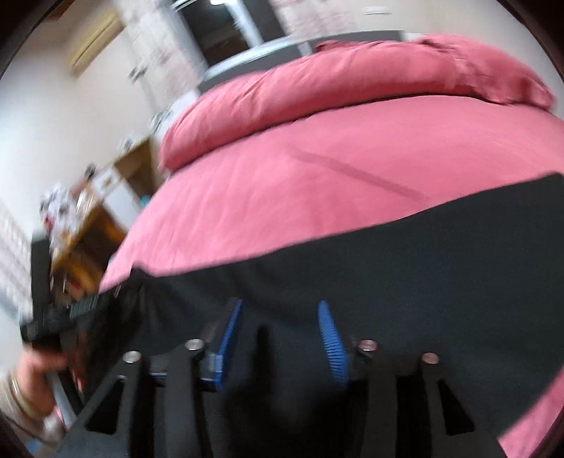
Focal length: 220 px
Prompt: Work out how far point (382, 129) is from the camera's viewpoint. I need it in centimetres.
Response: ~31.9cm

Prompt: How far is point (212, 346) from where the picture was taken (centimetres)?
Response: ~7.7cm

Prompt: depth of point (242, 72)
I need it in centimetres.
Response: ~131.0cm

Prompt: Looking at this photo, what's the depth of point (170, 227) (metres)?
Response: ~0.367m

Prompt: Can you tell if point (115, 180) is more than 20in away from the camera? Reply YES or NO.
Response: YES

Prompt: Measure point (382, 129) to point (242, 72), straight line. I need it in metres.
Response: ~1.613m

